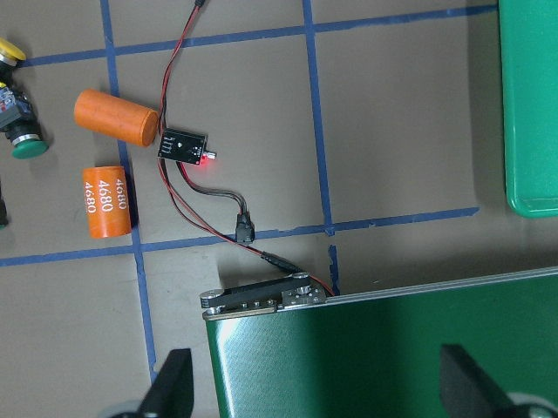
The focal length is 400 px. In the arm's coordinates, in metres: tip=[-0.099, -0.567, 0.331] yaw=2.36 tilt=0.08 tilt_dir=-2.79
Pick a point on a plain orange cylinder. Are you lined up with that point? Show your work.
Plain orange cylinder: at (109, 115)
Going straight down, the gripper lands at: (284, 245)
Gap right in the picture ≈ -0.191 m
Gap up in the picture ≈ 0.154 m
Picture right, in the arm's axes = (cos(yaw), sin(yaw)) = (cos(2.36), sin(2.36)) = (-0.710, 0.704)
Picture up, in the arm's axes = (-sin(yaw), cos(yaw)) = (-0.704, -0.710)
Move = gap right * picture right + gap up * picture up = -0.191 * (-0.710, 0.704) + 0.154 * (-0.704, -0.710) = (0.027, -0.244) m
Goal = tip + move = (-0.099, -0.567) + (0.027, -0.244) = (-0.072, -0.811) m
Length of the move = sqrt(0.027^2 + (-0.244)^2) = 0.245 m
Lined up (within 0.02 m)? 0.245 >= 0.02, so no
